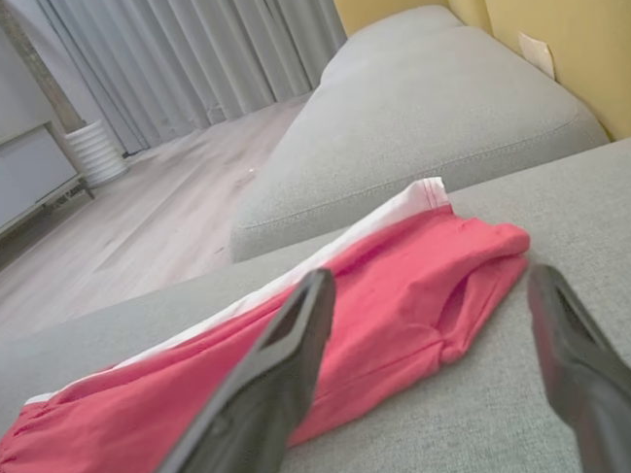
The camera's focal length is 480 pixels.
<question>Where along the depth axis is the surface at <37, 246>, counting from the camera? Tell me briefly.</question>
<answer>The range from the camera to the surface at <37, 246> is 2.71m.</answer>
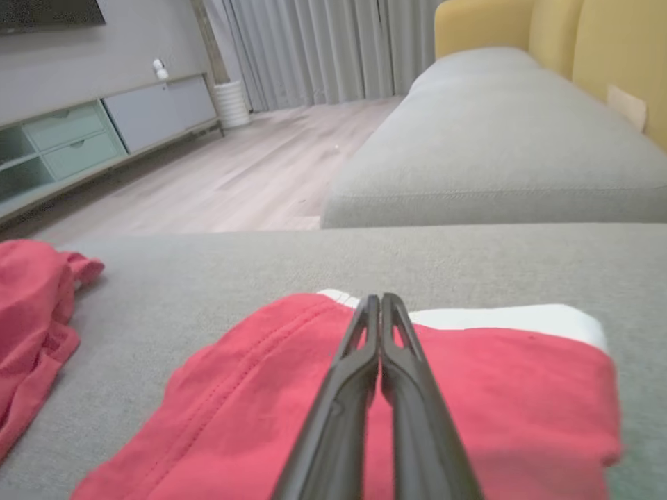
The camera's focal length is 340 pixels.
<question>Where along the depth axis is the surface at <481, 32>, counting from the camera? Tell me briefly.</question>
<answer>The range from the camera to the surface at <481, 32> is 2.24m.</answer>
